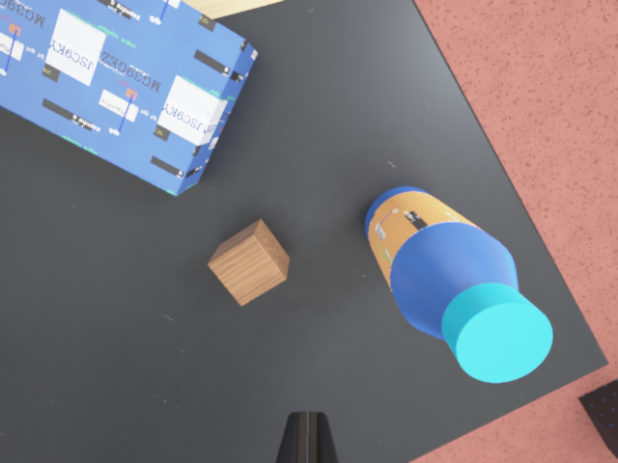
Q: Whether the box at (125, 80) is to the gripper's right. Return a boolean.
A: False
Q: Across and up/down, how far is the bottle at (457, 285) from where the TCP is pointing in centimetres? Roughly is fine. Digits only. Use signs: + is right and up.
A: (5, 2)
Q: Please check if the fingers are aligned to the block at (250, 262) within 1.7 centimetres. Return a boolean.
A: False
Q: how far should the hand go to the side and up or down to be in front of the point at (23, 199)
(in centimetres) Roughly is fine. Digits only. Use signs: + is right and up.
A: (-18, 3)
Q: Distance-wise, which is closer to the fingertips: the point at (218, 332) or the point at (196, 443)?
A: point at (218, 332)
